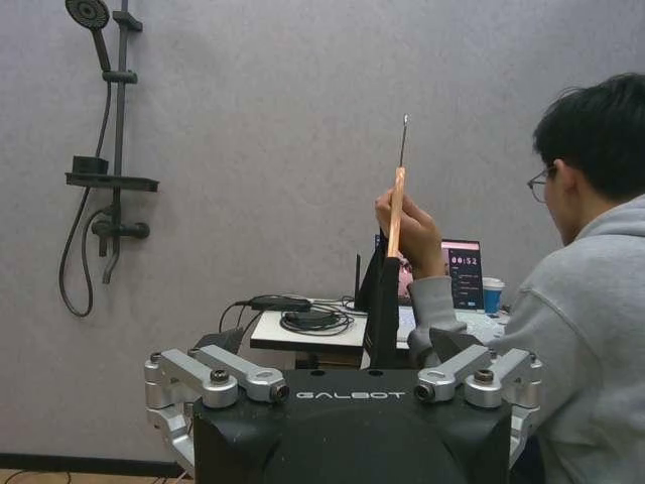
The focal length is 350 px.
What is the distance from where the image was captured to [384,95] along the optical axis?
4.007 ft

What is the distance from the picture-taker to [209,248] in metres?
1.232

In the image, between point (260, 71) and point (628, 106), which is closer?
point (628, 106)

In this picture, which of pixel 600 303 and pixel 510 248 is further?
pixel 510 248

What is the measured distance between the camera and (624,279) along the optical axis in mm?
354

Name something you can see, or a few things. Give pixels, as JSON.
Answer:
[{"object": "garment", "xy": [383, 304]}]

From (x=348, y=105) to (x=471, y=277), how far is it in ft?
2.295

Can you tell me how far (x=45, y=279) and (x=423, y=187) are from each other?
1.384 m

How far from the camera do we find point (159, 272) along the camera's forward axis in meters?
1.234

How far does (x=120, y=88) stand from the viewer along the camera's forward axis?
115.9cm

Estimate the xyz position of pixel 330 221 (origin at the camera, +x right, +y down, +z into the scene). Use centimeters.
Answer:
(3.2, -2.3, 123.4)

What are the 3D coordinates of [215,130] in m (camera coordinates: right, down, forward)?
(-0.368, -0.338, 1.214)

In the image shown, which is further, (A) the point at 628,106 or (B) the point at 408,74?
(B) the point at 408,74

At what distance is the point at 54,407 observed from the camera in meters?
1.255

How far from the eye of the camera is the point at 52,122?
120.2 centimetres

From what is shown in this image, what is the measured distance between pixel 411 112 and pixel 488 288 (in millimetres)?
641

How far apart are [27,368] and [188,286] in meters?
0.661

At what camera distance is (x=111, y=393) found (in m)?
1.255
